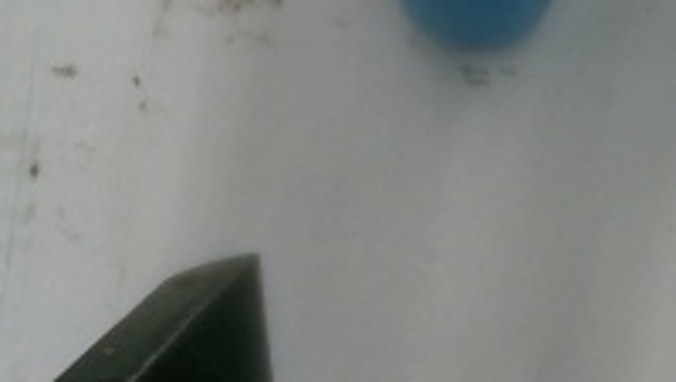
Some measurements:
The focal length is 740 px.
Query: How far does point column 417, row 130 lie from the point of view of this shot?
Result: roughly 21.7 cm
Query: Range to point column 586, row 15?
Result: roughly 21.0 cm
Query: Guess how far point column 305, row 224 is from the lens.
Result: roughly 22.1 cm
